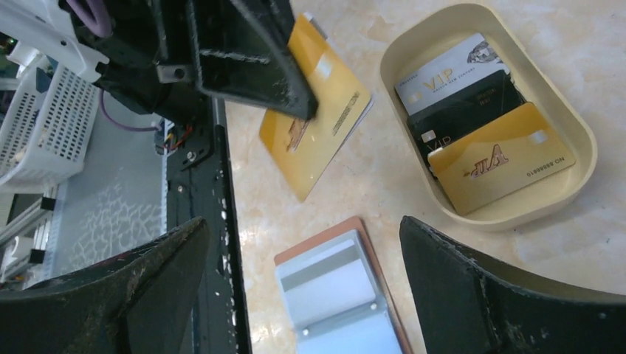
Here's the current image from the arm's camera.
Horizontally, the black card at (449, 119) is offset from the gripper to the right.
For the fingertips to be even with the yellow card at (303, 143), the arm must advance 3.8 centimeters.
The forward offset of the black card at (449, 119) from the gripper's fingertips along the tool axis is 13.3 centimeters.
